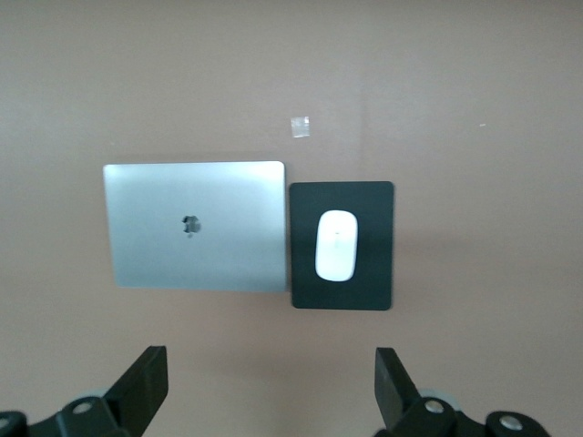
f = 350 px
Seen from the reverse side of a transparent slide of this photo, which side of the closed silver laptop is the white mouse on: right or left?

left

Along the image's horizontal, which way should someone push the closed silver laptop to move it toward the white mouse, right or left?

right

